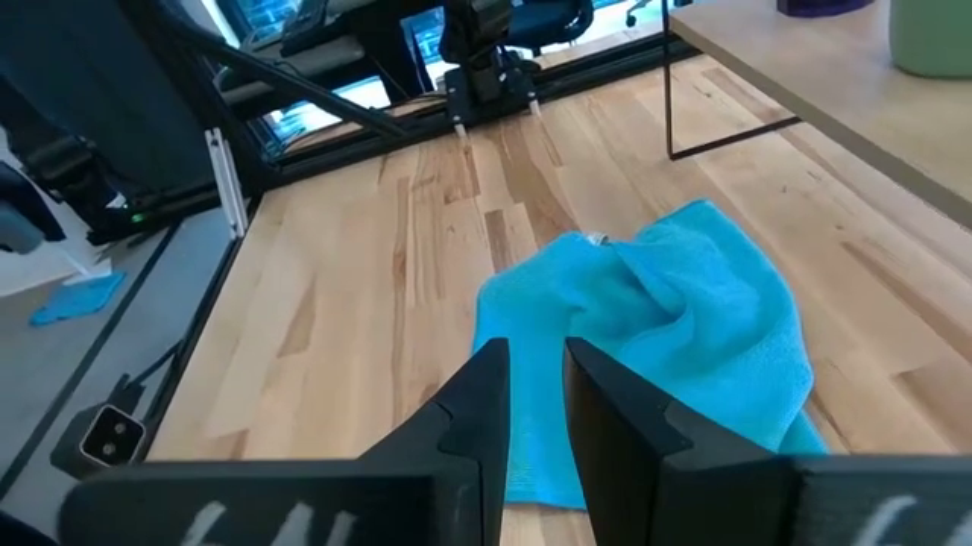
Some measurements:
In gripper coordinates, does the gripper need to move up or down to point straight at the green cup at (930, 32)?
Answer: Up
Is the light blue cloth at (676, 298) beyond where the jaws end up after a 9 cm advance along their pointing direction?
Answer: Yes
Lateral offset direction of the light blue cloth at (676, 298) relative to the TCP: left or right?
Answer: Right
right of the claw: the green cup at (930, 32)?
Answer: Yes
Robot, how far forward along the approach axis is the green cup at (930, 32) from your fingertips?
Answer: 168 mm
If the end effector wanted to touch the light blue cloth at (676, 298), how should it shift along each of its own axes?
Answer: Right by 107 mm; down by 72 mm; forward by 198 mm
